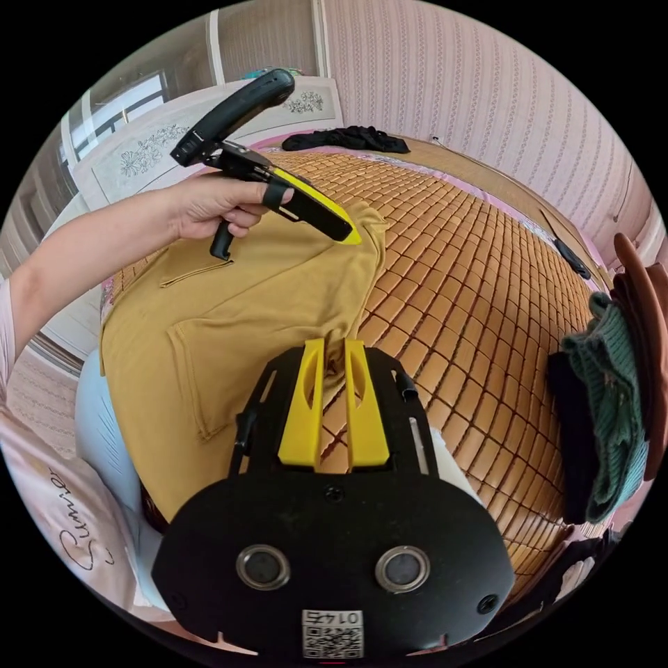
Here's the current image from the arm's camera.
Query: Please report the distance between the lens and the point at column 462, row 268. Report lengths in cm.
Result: approx. 25.1 cm
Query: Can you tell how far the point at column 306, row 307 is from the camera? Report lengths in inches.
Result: approx. 8.9 in
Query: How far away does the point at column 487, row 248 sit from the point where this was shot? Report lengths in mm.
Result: approx. 277 mm
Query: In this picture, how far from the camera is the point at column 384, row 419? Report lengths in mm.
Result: approx. 70 mm
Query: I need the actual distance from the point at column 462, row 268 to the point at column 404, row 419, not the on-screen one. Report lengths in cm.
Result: approx. 28.4 cm
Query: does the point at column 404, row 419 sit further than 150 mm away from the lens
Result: nope
